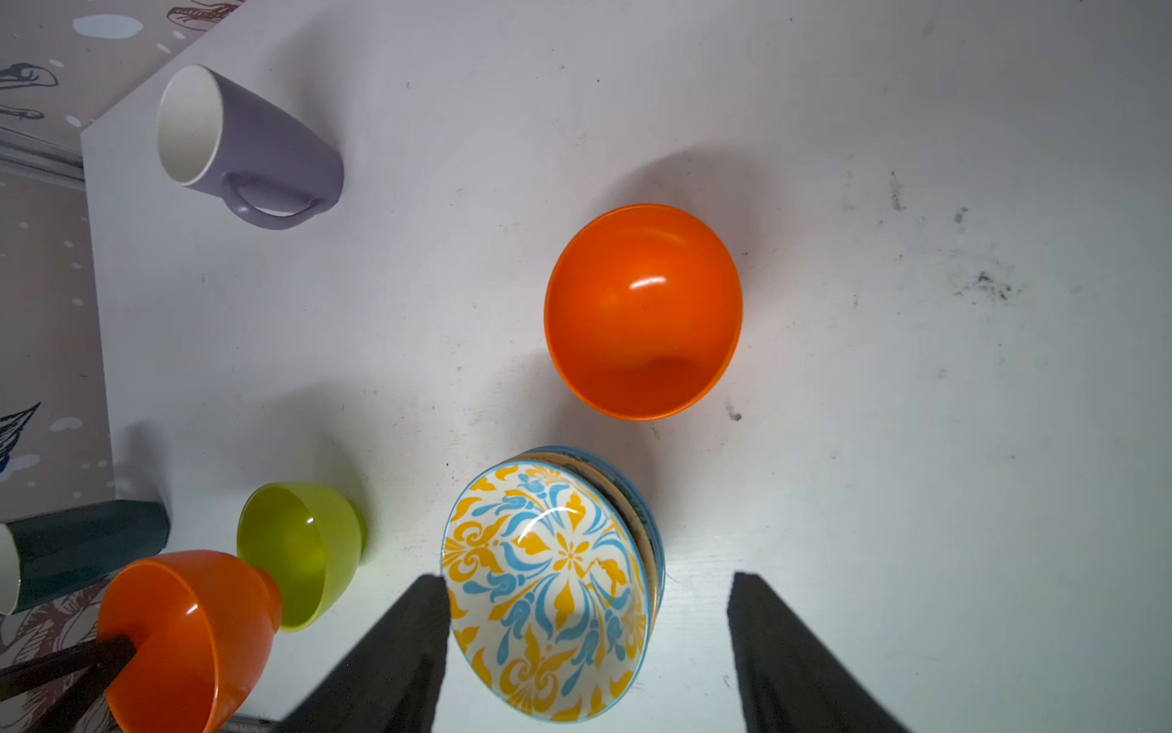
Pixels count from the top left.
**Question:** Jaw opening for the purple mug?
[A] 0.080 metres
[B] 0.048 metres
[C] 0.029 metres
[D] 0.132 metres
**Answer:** A

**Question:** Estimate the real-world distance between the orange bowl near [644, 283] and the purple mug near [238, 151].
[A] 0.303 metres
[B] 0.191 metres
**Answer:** A

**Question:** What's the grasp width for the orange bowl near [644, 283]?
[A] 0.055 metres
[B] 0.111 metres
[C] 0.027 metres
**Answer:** B

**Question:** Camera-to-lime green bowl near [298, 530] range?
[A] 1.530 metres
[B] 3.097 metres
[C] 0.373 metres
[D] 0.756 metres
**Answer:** C

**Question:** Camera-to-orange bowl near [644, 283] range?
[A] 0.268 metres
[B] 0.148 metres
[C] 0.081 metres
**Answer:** A

